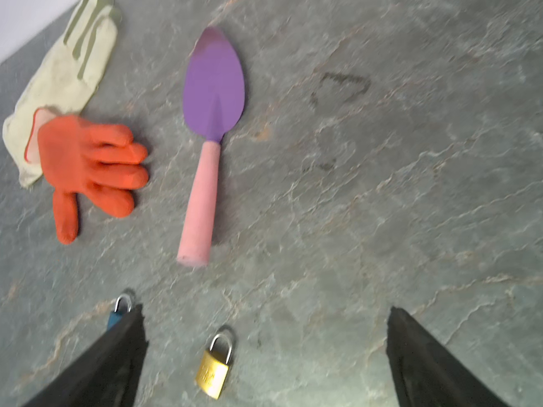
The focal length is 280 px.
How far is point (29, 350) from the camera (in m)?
0.325
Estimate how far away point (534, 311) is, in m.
0.163
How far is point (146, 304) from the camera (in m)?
0.271
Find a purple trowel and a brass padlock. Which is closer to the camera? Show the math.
Purple trowel: pixel (215, 79), depth ≈ 27.4 cm
Brass padlock: pixel (212, 372), depth ≈ 22.1 cm
Depths: 22.1 < 27.4
Closer to the camera: brass padlock
